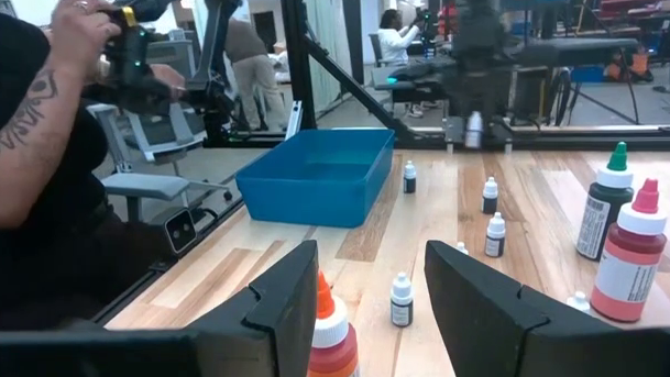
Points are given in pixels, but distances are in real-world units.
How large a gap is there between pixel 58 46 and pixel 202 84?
29.7cm

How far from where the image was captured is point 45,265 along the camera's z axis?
1.407 feet

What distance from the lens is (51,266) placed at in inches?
17.01

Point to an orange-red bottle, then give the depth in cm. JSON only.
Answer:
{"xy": [331, 339], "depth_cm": 19.2}

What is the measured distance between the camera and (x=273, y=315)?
0.063 metres

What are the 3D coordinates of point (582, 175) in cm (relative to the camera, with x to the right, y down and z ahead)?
(38.6, -2.1, 55.2)

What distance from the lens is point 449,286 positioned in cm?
8.6

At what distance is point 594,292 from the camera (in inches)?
11.94

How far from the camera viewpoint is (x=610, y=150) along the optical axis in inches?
24.88

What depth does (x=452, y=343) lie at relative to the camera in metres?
0.086

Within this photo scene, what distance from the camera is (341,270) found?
1.267 feet

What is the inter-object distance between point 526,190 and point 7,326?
0.654 metres

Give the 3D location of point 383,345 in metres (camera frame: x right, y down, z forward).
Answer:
(0.040, 0.129, 0.290)

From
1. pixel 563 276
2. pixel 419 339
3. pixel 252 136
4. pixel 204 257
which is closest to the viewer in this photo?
pixel 419 339

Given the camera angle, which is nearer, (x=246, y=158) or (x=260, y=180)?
(x=260, y=180)

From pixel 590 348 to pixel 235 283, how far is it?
0.376 m

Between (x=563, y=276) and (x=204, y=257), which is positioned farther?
(x=204, y=257)

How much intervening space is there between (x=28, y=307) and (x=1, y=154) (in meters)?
0.168
